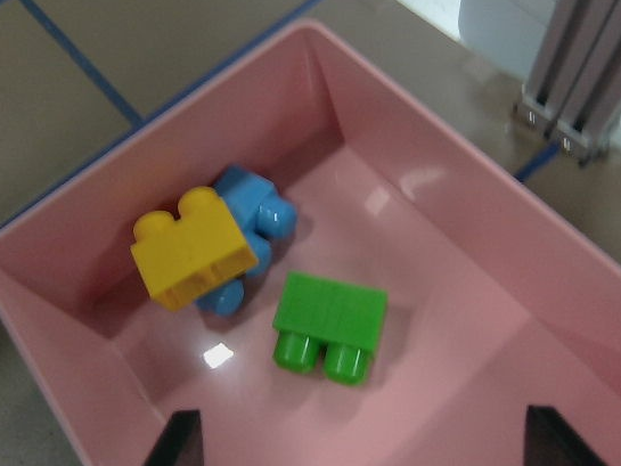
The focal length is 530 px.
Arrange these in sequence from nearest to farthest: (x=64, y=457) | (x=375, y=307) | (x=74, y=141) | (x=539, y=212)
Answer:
(x=539, y=212) → (x=375, y=307) → (x=64, y=457) → (x=74, y=141)

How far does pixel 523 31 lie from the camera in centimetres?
44.1

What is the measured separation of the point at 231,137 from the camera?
0.354 m

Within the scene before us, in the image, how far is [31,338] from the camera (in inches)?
10.92

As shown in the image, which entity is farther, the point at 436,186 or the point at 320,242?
the point at 320,242

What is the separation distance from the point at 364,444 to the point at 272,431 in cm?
5.7

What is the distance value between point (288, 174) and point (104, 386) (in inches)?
7.48

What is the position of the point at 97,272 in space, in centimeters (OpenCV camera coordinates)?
(-14.2, 2.7, 35.7)

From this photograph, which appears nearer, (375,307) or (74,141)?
(375,307)

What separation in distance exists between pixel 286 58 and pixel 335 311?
6.38 inches

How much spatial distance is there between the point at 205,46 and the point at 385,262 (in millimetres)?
258

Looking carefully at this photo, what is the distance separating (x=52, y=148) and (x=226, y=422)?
0.897 feet

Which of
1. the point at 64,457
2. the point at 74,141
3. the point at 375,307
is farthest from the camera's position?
the point at 74,141

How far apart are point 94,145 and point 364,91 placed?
9.56 inches

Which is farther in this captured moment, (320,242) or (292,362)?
(320,242)

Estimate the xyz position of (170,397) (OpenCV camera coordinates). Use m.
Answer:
(-0.091, 0.106, 0.346)

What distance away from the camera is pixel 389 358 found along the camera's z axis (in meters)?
0.336

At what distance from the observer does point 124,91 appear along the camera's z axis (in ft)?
1.511

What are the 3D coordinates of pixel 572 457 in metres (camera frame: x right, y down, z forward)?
(0.058, 0.050, 0.116)

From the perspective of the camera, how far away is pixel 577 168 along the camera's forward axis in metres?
0.370

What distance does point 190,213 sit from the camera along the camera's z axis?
0.329 metres

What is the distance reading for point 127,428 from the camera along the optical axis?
29.3 cm

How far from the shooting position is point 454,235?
350mm
